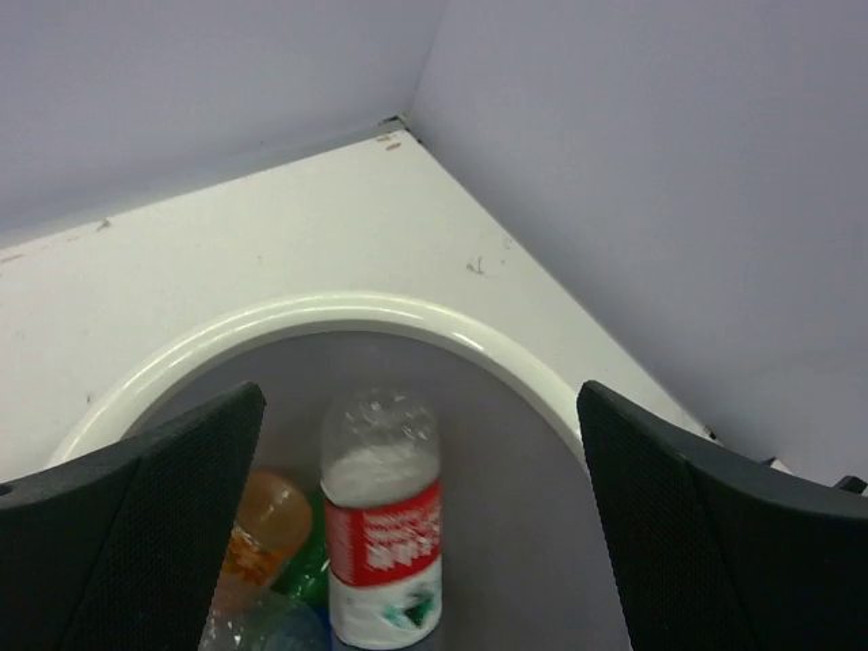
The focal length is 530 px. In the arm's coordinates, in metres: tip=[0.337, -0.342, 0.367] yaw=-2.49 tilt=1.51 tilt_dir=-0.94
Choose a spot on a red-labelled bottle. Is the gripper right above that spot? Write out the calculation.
Red-labelled bottle: pixel (384, 522)
Going straight down, the gripper lands at: (297, 600)
Offset right in the image ~ 0.027 m
Offset up in the image ~ 0.019 m
Image right, in the arm's axes = (cos(yaw), sin(yaw)) = (cos(-2.49), sin(-2.49)) = (-0.795, -0.606)
Image up, in the arm's axes = (-sin(yaw), cos(yaw)) = (0.606, -0.795)
Move = offset right * image right + offset up * image up = 0.027 * (-0.795, -0.606) + 0.019 * (0.606, -0.795) = (-0.010, -0.031) m
Goal = tip + move = (0.337, -0.342) + (-0.010, -0.031) = (0.327, -0.373) m
Distance to move = sqrt((-0.010)**2 + (-0.031)**2) = 0.033 m
Lined up (within 0.02 m)? 0.033 >= 0.02, so no
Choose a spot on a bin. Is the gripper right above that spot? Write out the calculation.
Bin: pixel (353, 309)
Going straight down, the gripper lands at: (297, 600)
Offset right in the image ~ -0.011 m (measured in the arm's xy plane; from this camera angle, the point appears right of the landing spot)
Offset up in the image ~ 0.098 m
Image right, in the arm's axes = (cos(yaw), sin(yaw)) = (cos(-2.49), sin(-2.49)) = (-0.795, -0.606)
Image up, in the arm's axes = (-sin(yaw), cos(yaw)) = (0.606, -0.795)
Move = offset right * image right + offset up * image up = -0.011 * (-0.795, -0.606) + 0.098 * (0.606, -0.795) = (0.068, -0.071) m
Goal = tip + move = (0.337, -0.342) + (0.068, -0.071) = (0.405, -0.413) m
Distance to move = sqrt(0.068**2 + (-0.071)**2) = 0.098 m
Lined up (within 0.02 m)? 0.098 >= 0.02, so no
